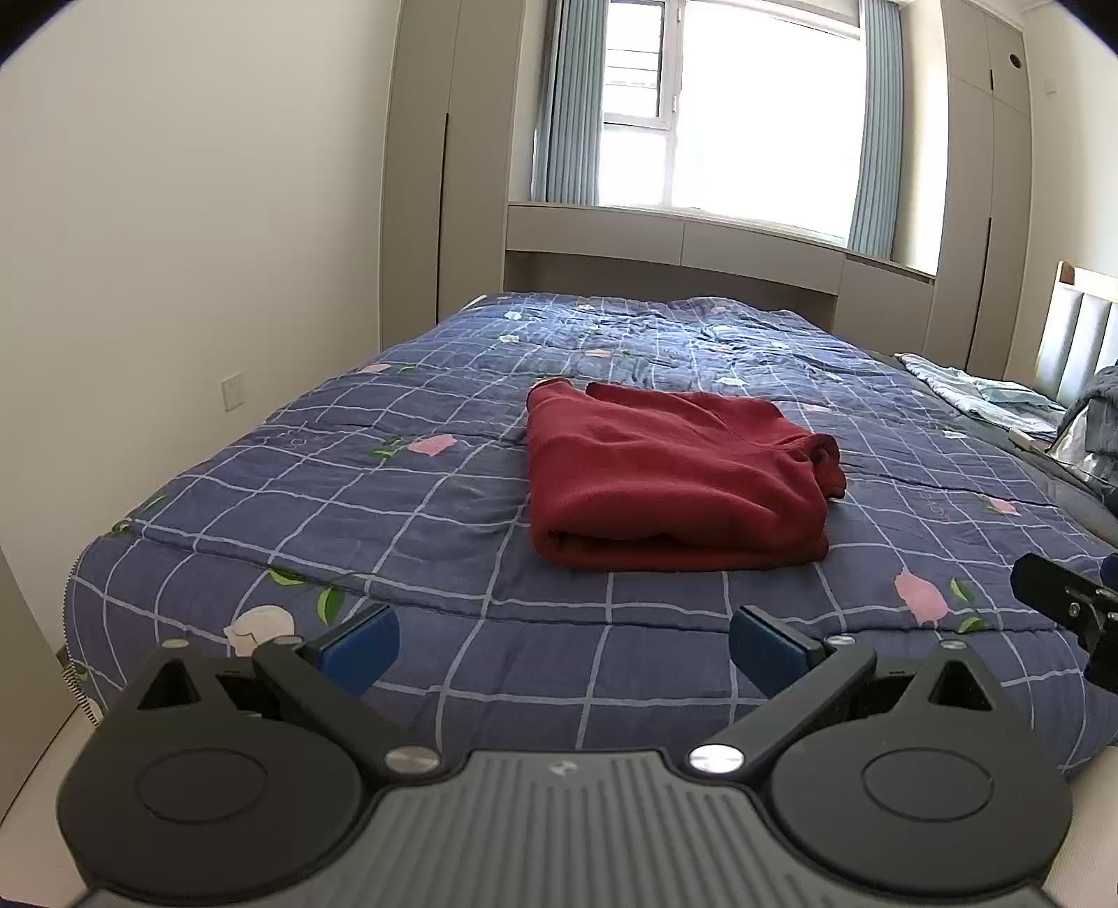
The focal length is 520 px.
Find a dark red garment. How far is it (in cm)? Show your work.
Position in the image: (642, 480)
Edges: (529, 470), (829, 497)
Span in the image = sqrt((829 - 529)**2 + (497 - 470)**2) = 301 px
Actual span ~ 19.7 cm
Distance from the camera = focal length * actual span / span in the image = 520 * 19.7 / 301 = 34.0 cm
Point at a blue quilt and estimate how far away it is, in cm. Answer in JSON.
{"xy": [386, 487], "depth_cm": 37.5}
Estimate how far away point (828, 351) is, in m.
1.05
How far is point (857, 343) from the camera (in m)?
1.88
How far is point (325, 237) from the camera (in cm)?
151.7
